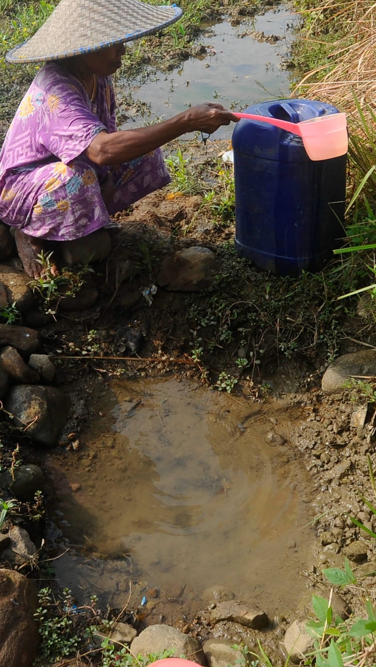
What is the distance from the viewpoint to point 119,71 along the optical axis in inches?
222

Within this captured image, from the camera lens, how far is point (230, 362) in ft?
10.5

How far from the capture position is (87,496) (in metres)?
2.68

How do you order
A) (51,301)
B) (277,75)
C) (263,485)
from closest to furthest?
(263,485)
(51,301)
(277,75)

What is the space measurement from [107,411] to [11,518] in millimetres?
767

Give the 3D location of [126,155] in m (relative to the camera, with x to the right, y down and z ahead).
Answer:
(-0.26, -0.76, 2.89)

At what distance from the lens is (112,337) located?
329 cm

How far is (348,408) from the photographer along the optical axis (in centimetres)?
288

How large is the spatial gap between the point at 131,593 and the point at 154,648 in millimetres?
303

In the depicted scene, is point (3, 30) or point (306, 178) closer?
point (306, 178)

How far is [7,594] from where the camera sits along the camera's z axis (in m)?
2.09

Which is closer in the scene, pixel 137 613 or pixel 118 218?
pixel 137 613

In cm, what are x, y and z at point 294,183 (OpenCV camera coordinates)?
(46, -66, 298)

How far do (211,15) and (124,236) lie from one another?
4.06 meters

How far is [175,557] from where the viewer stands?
2.47 meters

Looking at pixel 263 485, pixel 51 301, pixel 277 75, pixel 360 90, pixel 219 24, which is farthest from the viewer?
pixel 219 24

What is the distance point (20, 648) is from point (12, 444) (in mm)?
884

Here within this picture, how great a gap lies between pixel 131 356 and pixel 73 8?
1.59m

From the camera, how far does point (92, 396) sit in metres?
3.11

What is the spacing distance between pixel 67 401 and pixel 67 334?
0.36 metres

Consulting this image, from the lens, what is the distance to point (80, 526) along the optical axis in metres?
2.57

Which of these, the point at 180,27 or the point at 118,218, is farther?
the point at 180,27

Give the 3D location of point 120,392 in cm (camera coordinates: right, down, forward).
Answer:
(-31, 27, 314)
